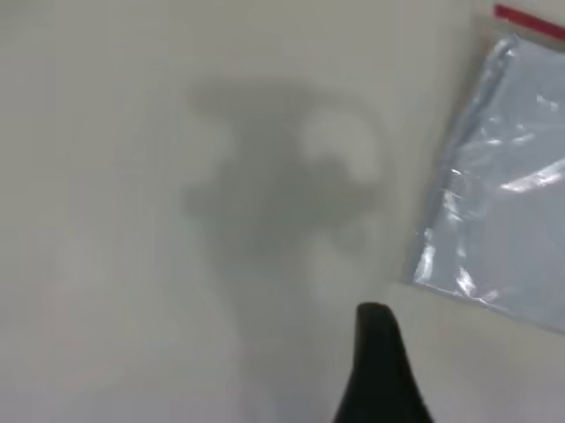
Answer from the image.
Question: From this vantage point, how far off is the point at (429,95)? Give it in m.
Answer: around 0.454 meters

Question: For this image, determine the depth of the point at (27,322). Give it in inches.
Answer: around 19.2 inches

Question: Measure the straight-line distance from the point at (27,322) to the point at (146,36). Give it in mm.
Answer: around 274 millimeters

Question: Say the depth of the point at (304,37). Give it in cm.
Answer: around 44.6 centimeters

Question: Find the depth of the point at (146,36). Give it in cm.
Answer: around 44.7 centimeters

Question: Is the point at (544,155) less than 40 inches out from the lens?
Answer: yes

